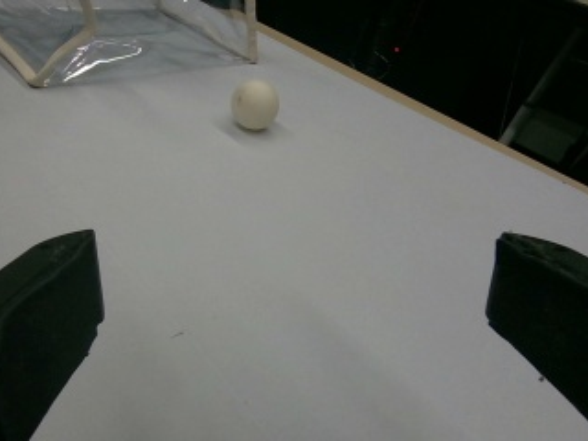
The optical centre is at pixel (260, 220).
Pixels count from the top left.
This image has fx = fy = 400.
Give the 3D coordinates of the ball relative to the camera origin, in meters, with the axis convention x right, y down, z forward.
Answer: [-0.003, -0.091, 0.313]
